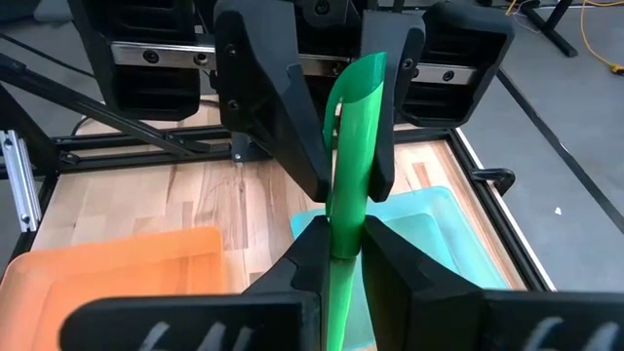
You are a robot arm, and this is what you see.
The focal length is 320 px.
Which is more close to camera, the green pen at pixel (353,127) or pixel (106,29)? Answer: Going with the green pen at pixel (353,127).
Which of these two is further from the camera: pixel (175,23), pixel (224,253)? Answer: I'd go with pixel (224,253).
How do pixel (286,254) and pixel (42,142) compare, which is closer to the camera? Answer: pixel (286,254)
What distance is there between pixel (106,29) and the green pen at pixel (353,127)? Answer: 10.8 centimetres
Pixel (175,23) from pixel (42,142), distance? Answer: I'd say 52.0 centimetres.
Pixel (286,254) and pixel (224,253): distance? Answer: It comes to 43.5 centimetres.
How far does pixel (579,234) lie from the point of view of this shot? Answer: Estimated at 152.7 centimetres.
